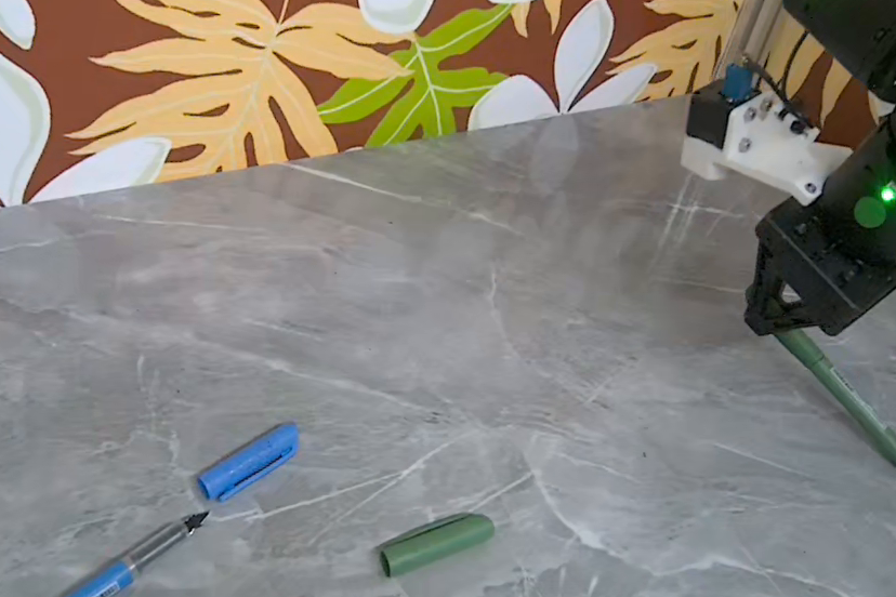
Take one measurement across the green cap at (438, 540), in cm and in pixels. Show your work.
Real size ≈ 6.0 cm
Edge pixels: (380, 563), (491, 520)
Size in the image = √((491 − 380)² + (563 − 520)²) = 119 px
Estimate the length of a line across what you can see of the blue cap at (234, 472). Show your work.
Real size ≈ 5.7 cm
Edge pixels: (200, 495), (297, 432)
Size in the image = √((297 − 200)² + (495 − 432)²) = 116 px
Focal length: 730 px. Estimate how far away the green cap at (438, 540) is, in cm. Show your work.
Depth = focal length × real size ÷ size in the image = 730 × 6.0 ÷ 119 = 36.8 cm
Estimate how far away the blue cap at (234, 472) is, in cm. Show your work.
Depth = focal length × real size ÷ size in the image = 730 × 5.7 ÷ 116 = 35.9 cm
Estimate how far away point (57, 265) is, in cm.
47.7
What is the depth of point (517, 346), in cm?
47.2
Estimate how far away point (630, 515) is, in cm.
38.8
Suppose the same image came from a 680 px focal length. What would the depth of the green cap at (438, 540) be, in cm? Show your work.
Depth = focal length × real size ÷ size in the image = 680 × 6.0 ÷ 119 = 34.3 cm
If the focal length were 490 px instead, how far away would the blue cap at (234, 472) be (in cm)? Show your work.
Depth = focal length × real size ÷ size in the image = 490 × 5.7 ÷ 116 = 24.1 cm
